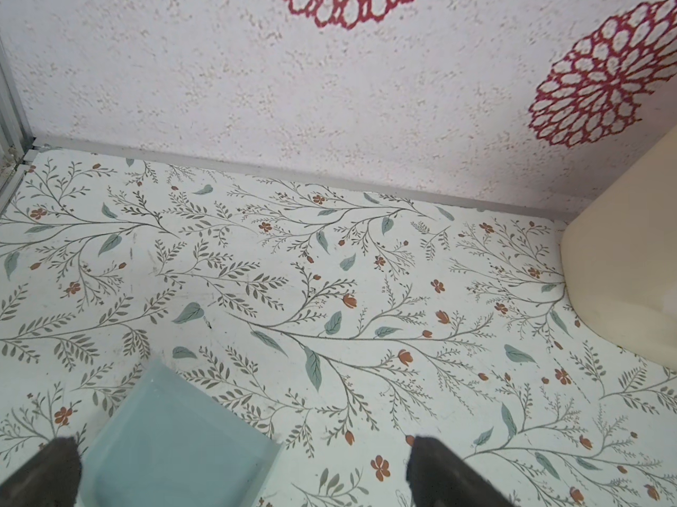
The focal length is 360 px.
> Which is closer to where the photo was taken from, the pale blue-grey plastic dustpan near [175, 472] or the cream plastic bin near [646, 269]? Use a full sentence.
Comparing how far the pale blue-grey plastic dustpan near [175, 472] and the cream plastic bin near [646, 269] are from the camera, the nearer is the pale blue-grey plastic dustpan.
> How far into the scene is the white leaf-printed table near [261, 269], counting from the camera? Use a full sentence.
The distance between the lens and the white leaf-printed table near [261, 269] is 39.1 cm.
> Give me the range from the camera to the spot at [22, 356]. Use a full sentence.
The distance from the camera to the spot at [22, 356] is 24.8 cm.
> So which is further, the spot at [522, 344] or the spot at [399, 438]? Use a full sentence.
As for the spot at [522, 344] and the spot at [399, 438], the farther away is the spot at [522, 344].
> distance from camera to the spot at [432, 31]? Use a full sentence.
The range from the camera to the spot at [432, 31] is 43.5 cm.
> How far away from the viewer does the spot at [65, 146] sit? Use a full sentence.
Relative to the camera, the spot at [65, 146] sits at a depth of 40.9 cm.
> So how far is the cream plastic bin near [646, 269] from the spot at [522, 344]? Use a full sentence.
The distance from the cream plastic bin near [646, 269] to the spot at [522, 344] is 13.0 cm.
